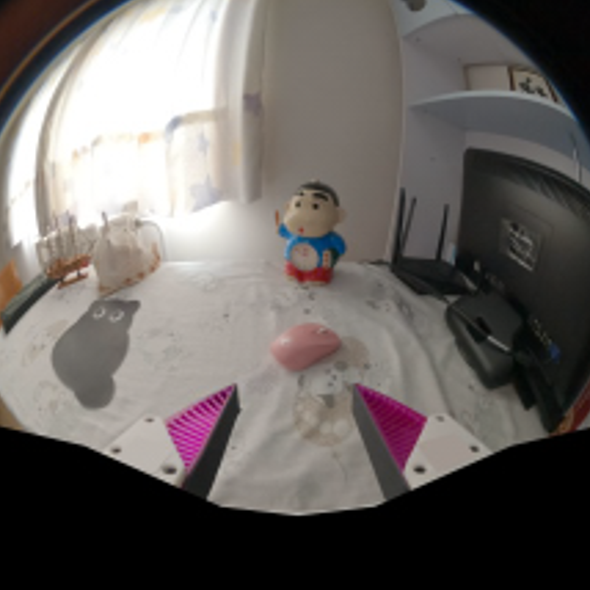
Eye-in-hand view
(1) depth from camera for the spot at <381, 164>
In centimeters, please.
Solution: 70.6 centimeters
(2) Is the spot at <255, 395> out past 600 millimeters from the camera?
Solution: No
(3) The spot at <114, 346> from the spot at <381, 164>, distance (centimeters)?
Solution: 90.7 centimeters
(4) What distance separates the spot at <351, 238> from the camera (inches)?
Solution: 33.6 inches
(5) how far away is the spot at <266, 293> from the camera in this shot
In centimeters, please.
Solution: 50.9 centimeters
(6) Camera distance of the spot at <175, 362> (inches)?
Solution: 13.1 inches
